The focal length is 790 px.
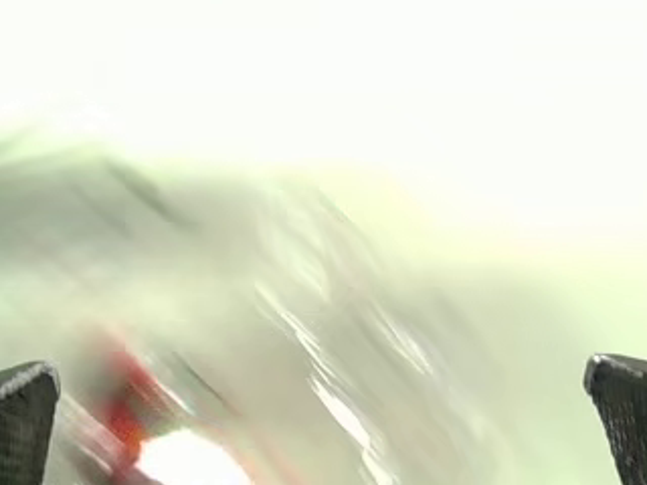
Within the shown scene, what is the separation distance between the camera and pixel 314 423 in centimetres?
32.9

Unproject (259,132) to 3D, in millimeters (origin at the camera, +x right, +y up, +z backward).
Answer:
(-37, 62, -458)

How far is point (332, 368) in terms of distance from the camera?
0.346 metres

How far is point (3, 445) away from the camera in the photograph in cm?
7.7

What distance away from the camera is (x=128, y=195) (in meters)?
0.422

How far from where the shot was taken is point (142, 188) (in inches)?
16.72

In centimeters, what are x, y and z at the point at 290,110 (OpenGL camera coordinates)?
(-2.1, 7.6, -47.2)

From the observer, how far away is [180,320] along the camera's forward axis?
365 millimetres

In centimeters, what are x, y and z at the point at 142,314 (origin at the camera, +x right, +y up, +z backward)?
(-8.6, -3.4, -36.8)

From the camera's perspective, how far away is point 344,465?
1.036ft

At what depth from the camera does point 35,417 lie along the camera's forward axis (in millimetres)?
91

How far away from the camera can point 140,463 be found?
316 mm
